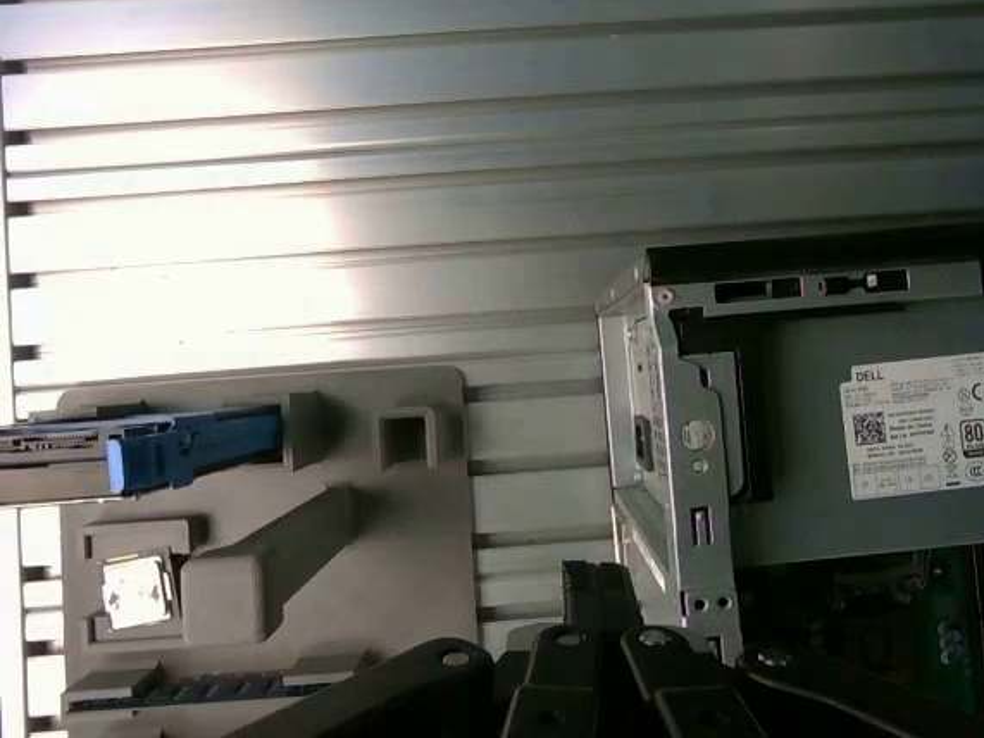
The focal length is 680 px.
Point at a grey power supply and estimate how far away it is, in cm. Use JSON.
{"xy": [931, 430], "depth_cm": 21.8}
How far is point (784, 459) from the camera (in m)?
0.22
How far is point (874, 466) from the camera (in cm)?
21.7
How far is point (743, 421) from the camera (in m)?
0.20
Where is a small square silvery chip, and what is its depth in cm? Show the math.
Pixel: (138, 588)
Endpoints: (133, 558), (143, 625)
Size in pixels = √((143 − 133)² + (625 − 558)²) = 68 px
Actual size ≈ 3.4 cm
Distance from the camera = focal length × actual size / size in pixels = 680 × 3.4 / 68 = 34.0 cm
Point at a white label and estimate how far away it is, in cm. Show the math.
Pixel: (960, 414)
Endpoints: (954, 356), (968, 487)
Size in pixels = √((968 − 954)² + (487 − 356)²) = 132 px
Actual size ≈ 4.2 cm
Distance from the camera = focal length × actual size / size in pixels = 680 × 4.2 / 132 = 21.6 cm
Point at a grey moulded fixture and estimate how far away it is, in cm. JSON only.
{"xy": [259, 547], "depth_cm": 23.6}
